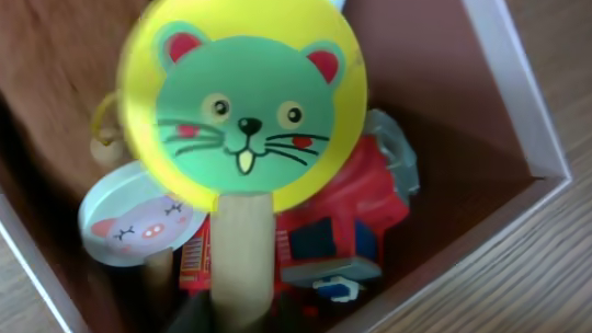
How far off are the gripper fingertips from the pink pig disc?
[a] 13.5 cm
[b] 8.7 cm
[c] 20.8 cm
[d] 5.7 cm

d

How far off are the gripper fingertips from the red toy car?
[a] 5.4 cm
[b] 2.7 cm
[c] 10.9 cm

a

How far off are the gripper fingertips from the brown plush?
[a] 9.1 cm
[b] 6.2 cm

a

